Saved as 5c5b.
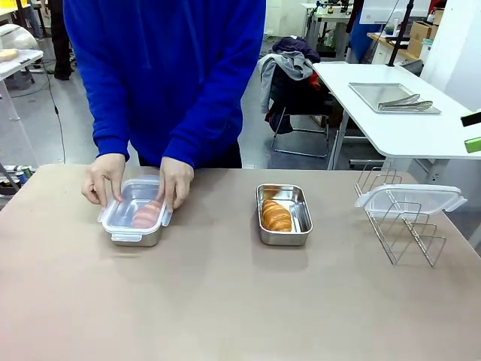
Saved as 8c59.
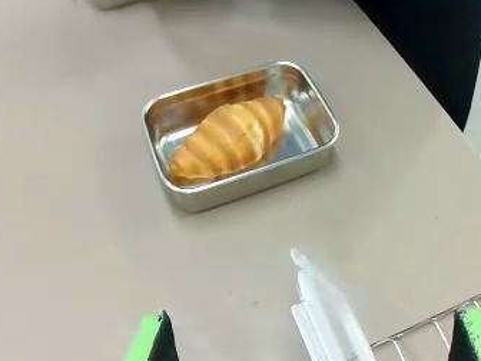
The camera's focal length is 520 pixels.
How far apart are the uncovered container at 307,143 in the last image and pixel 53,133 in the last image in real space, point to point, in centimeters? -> 29.7 centimeters
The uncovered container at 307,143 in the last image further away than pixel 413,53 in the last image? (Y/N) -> N
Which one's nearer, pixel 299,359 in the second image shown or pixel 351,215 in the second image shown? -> pixel 299,359 in the second image shown
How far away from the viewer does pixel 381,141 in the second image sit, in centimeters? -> 56.8 centimeters
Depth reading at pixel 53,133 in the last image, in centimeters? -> 58.9 centimeters
